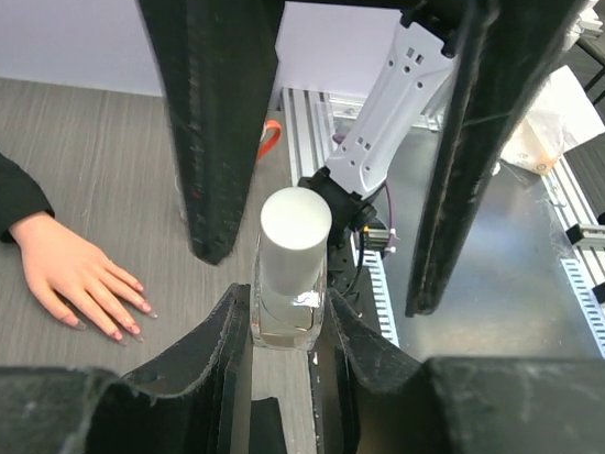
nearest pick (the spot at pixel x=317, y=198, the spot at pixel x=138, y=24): the spot at pixel x=317, y=198
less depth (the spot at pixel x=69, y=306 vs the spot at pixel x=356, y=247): the spot at pixel x=69, y=306
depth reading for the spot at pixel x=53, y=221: 518 mm
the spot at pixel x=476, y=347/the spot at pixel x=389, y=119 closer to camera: the spot at pixel x=389, y=119
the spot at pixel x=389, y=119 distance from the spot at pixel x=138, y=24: 432 mm
